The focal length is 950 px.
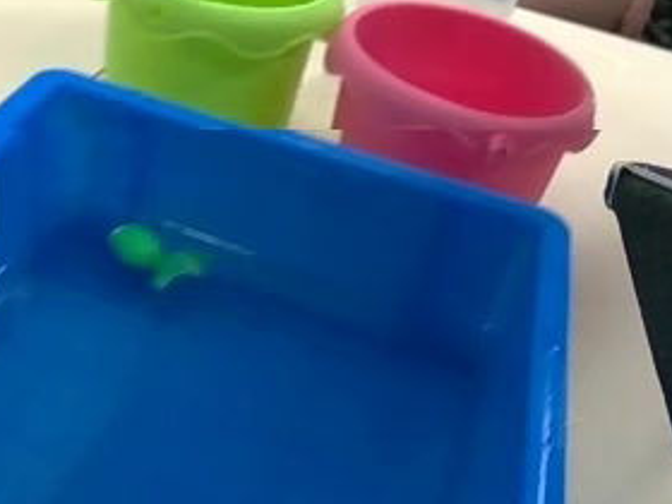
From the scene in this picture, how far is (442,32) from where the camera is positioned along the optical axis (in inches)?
18.29

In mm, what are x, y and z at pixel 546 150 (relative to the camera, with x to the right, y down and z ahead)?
(85, -42, 392)

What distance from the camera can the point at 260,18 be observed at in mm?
406

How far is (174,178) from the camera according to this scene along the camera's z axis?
351 mm

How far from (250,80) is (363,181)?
0.106m

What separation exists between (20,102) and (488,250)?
17.5 cm

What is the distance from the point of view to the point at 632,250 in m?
0.102

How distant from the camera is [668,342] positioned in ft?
0.313

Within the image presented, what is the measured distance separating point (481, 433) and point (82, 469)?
0.124 meters

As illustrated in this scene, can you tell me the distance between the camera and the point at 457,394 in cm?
35.0

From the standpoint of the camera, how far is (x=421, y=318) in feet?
1.160

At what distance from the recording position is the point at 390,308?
354 millimetres

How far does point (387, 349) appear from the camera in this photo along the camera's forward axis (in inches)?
14.10

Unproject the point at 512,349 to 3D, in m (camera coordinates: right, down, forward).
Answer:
(0.055, 0.030, 0.308)

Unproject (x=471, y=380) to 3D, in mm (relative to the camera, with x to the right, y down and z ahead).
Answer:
(48, 45, 352)

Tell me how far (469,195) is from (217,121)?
0.313ft

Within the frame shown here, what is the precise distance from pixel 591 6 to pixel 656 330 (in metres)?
0.851
